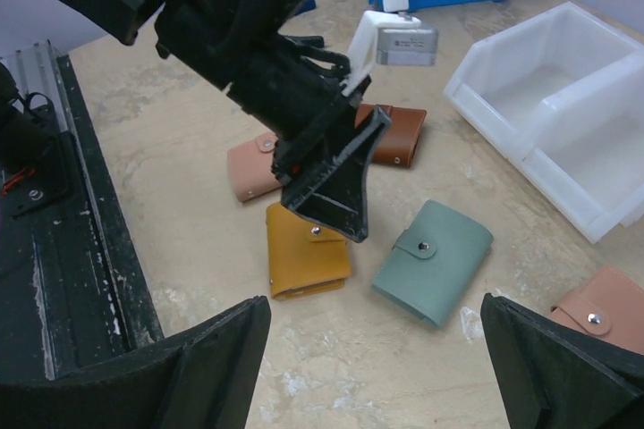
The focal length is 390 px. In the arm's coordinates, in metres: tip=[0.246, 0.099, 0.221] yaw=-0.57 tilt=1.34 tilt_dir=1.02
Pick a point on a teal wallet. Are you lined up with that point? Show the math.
Teal wallet: pixel (427, 270)
Where the gripper would land if lowered straight down: (402, 408)
Gap right in the picture: about 0.029 m
Gap up in the picture: about 0.108 m
Picture right, in the arm's axes = (cos(yaw), sin(yaw)) = (cos(-0.57), sin(-0.57)) = (0.842, -0.540)
Picture up, in the arm's axes = (-sin(yaw), cos(yaw)) = (0.540, 0.842)
Move = gap right * picture right + gap up * picture up = 0.029 * (0.842, -0.540) + 0.108 * (0.540, 0.842) = (0.083, 0.075) m
Goal = tip + move = (0.246, 0.099) + (0.083, 0.075) = (0.329, 0.174) m
Length of the move = sqrt(0.083^2 + 0.075^2) = 0.112 m
Lined up (within 0.02 m)? 0.112 >= 0.02, so no
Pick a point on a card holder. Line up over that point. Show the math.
Card holder: pixel (309, 261)
Where the gripper would land if lowered straight down: (402, 408)
Gap right in the picture: about -0.084 m
Gap up in the picture: about 0.129 m
Picture right, in the arm's axes = (cos(yaw), sin(yaw)) = (cos(-0.57), sin(-0.57)) = (0.842, -0.540)
Picture up, in the arm's axes = (-sin(yaw), cos(yaw)) = (0.540, 0.842)
Move = gap right * picture right + gap up * picture up = -0.084 * (0.842, -0.540) + 0.129 * (0.540, 0.842) = (-0.001, 0.154) m
Goal = tip + move = (0.246, 0.099) + (-0.001, 0.154) = (0.245, 0.253) m
Length of the move = sqrt((-0.001)^2 + 0.154^2) = 0.154 m
Lined up already (within 0.02 m)? 0.154 >= 0.02, so no
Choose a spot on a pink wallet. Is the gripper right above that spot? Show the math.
Pink wallet: pixel (606, 308)
Where the gripper would land if lowered straight down: (402, 408)
Gap right in the picture: about 0.173 m
Gap up in the picture: about 0.064 m
Picture right, in the arm's axes = (cos(yaw), sin(yaw)) = (cos(-0.57), sin(-0.57)) = (0.842, -0.540)
Picture up, in the arm's axes = (-sin(yaw), cos(yaw)) = (0.540, 0.842)
Move = gap right * picture right + gap up * picture up = 0.173 * (0.842, -0.540) + 0.064 * (0.540, 0.842) = (0.180, -0.040) m
Goal = tip + move = (0.246, 0.099) + (0.180, -0.040) = (0.426, 0.059) m
Length of the move = sqrt(0.180^2 + (-0.040)^2) = 0.184 m
Lined up (within 0.02 m)? 0.184 >= 0.02, so no
